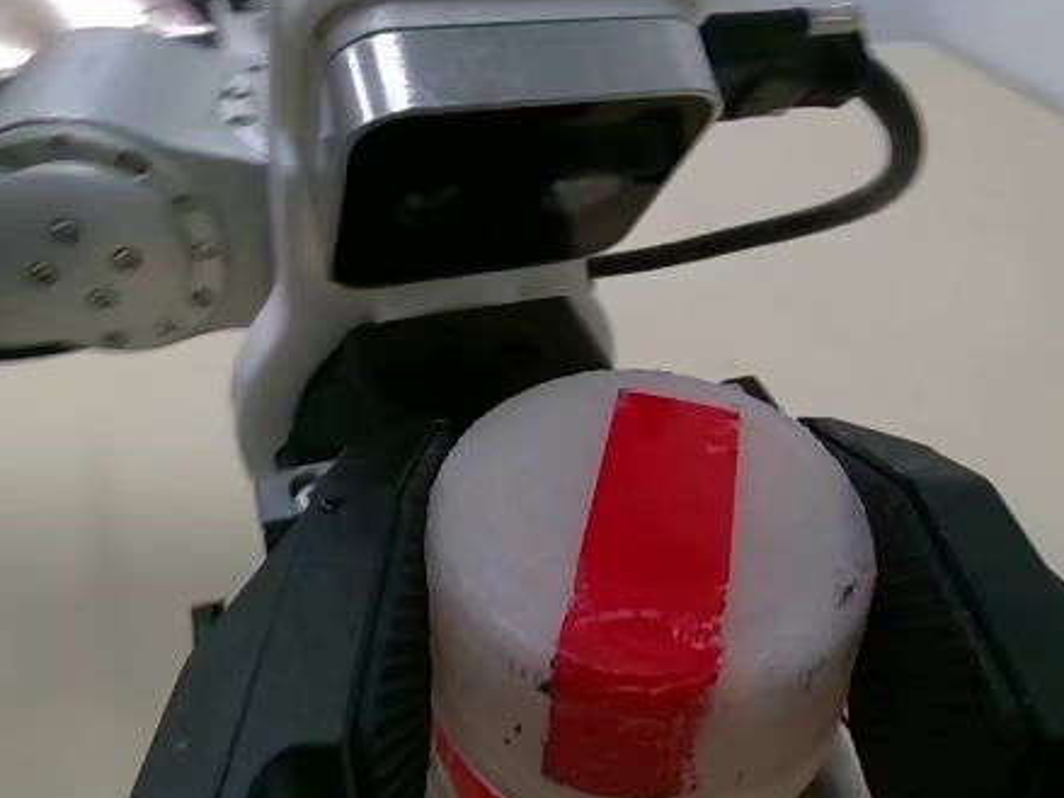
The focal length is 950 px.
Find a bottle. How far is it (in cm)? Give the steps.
Pixel: (650, 551)
Edge pixels: (436, 658), (855, 654)
Size in pixels = sqrt((855 - 436)**2 + (658 - 654)**2) = 419 px
True size ~ 3.4 cm
Depth = focal length * true size / size in pixels = 950 * 3.4 / 419 = 7.7 cm
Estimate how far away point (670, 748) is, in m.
0.071
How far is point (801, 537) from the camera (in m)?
0.078
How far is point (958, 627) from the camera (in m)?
0.067
